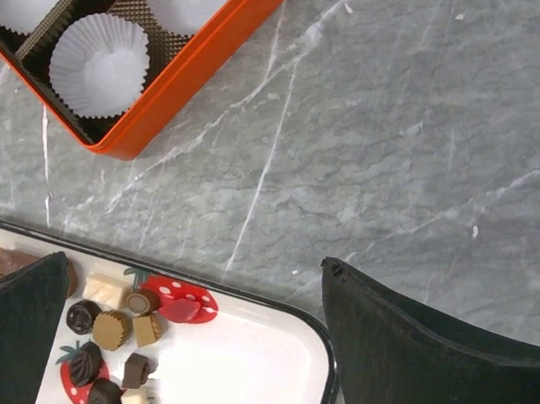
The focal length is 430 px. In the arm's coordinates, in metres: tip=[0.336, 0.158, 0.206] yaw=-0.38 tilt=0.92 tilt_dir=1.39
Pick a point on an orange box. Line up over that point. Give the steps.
Orange box: pixel (133, 132)
Going straight down, the gripper lands at: (264, 241)
Gap right in the image ≈ -0.091 m
Gap up in the image ≈ 0.082 m
Image right, in the arm's axes = (cos(yaw), sin(yaw)) = (cos(-0.38), sin(-0.38)) = (0.929, -0.371)
Image up, in the arm's axes = (-sin(yaw), cos(yaw)) = (0.371, 0.929)
Move = gap right × image right + gap up × image up = -0.091 × (0.929, -0.371) + 0.082 × (0.371, 0.929) = (-0.054, 0.110) m
Target = tip + move = (0.336, 0.158) + (-0.054, 0.110) = (0.282, 0.268) m
Length of the move = √((-0.054)² + 0.110²) = 0.123 m
Lined up before moving (within 0.02 m)? 0.123 ≥ 0.02, so no
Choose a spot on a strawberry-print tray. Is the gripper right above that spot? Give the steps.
Strawberry-print tray: pixel (242, 386)
Going straight down, the gripper lands at: (264, 241)
Gap right in the image ≈ -0.018 m
Gap up in the image ≈ -0.113 m
Image right, in the arm's axes = (cos(yaw), sin(yaw)) = (cos(-0.38), sin(-0.38)) = (0.929, -0.371)
Image up, in the arm's axes = (-sin(yaw), cos(yaw)) = (0.371, 0.929)
Move = gap right × image right + gap up × image up = -0.018 × (0.929, -0.371) + (-0.113) × (0.371, 0.929) = (-0.059, -0.098) m
Target = tip + move = (0.336, 0.158) + (-0.059, -0.098) = (0.277, 0.060) m
Length of the move = √((-0.059)² + (-0.098)²) = 0.114 m
Lined up (within 0.02 m)? 0.114 ≥ 0.02, so no
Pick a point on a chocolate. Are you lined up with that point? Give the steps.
Chocolate: pixel (83, 311)
Going straight down, the gripper lands at: (264, 241)
Gap right in the image ≈ -0.147 m
Gap up in the image ≈ -0.059 m
Image right, in the arm's axes = (cos(yaw), sin(yaw)) = (cos(-0.38), sin(-0.38)) = (0.929, -0.371)
Image up, in the arm's axes = (-sin(yaw), cos(yaw)) = (0.371, 0.929)
Move = gap right × image right + gap up × image up = -0.147 × (0.929, -0.371) + (-0.059) × (0.371, 0.929) = (-0.158, 0.000) m
Target = tip + move = (0.336, 0.158) + (-0.158, 0.000) = (0.178, 0.158) m
Length of the move = √((-0.158)² + 0.000²) = 0.158 m
Lined up (within 0.02 m)? 0.158 ≥ 0.02, so no
